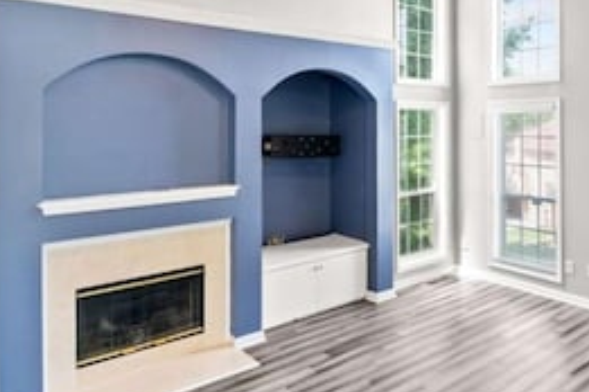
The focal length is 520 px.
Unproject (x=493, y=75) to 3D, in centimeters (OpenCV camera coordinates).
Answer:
(233, -141, 551)

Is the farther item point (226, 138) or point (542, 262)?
point (542, 262)

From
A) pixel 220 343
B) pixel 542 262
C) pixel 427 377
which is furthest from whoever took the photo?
pixel 542 262

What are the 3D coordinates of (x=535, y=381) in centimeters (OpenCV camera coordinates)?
(175, 129, 367)

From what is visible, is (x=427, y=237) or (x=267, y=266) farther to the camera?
(x=427, y=237)

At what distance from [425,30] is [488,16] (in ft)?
2.50

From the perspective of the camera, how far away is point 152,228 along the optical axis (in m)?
4.15

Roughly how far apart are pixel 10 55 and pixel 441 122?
172 inches

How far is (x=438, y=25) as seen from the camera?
5841mm

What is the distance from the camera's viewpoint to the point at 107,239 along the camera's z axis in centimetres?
398

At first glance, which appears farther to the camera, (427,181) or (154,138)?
(427,181)

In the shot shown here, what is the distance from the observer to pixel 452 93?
599cm

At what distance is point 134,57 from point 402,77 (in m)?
2.93

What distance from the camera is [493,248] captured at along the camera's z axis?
5.82 m

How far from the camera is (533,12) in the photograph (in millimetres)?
5069

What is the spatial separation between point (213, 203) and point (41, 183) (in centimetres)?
120

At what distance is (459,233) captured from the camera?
20.4 ft

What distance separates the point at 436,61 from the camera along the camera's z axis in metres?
5.91

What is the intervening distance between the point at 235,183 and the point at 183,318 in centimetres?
111

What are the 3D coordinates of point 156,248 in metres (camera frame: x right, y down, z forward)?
(-0.96, 0.34, 4.21)

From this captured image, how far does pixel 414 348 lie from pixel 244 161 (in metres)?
2.07

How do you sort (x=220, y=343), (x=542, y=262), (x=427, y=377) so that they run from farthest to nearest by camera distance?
1. (x=542, y=262)
2. (x=220, y=343)
3. (x=427, y=377)

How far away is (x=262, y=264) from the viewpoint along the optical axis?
4783mm
